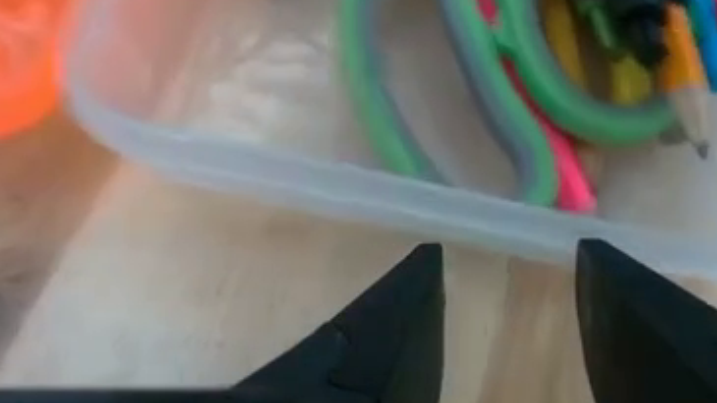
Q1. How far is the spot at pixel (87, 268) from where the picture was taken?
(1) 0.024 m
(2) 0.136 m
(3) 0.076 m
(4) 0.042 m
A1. 2

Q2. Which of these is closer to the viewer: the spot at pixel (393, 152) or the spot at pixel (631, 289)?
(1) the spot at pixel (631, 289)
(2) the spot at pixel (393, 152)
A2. 1

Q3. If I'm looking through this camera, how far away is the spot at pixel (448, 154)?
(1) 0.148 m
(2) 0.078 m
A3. 1

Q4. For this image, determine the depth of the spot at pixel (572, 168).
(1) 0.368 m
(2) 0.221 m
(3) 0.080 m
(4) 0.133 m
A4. 4

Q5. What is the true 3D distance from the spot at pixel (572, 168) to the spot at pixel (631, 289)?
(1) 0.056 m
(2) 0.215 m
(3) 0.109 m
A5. 1

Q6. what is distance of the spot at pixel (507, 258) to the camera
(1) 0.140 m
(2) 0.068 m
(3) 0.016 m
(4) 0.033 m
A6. 1

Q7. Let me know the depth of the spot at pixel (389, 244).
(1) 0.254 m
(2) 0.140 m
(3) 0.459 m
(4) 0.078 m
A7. 2

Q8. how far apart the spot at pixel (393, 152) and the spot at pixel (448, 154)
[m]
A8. 0.018 m

